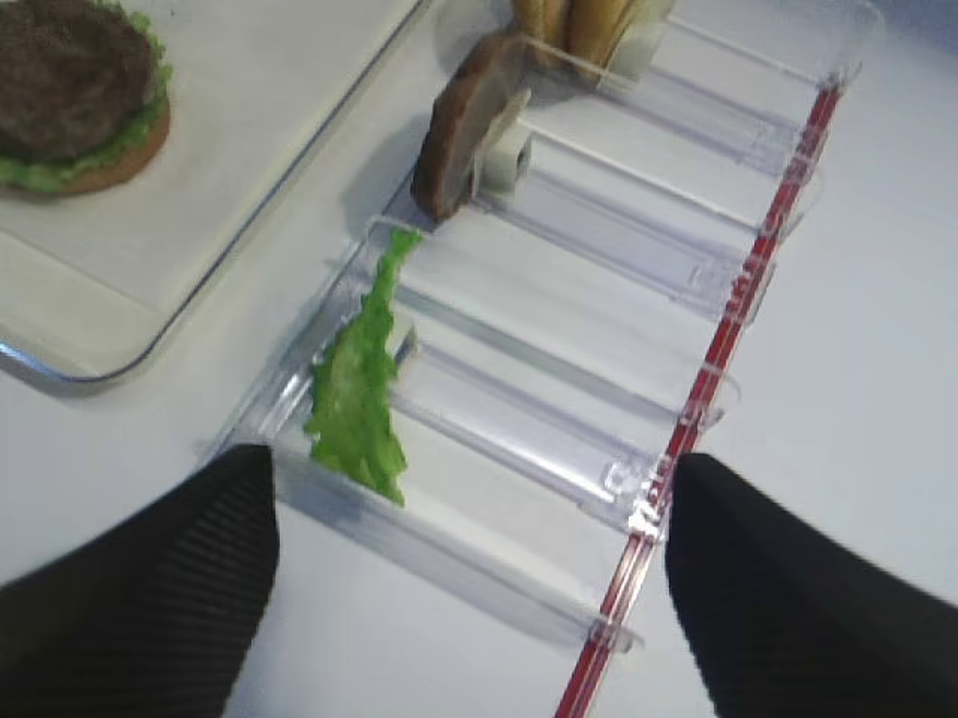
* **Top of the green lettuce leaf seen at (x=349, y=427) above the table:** 9.5 cm
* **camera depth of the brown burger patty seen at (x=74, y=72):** 34.3 cm
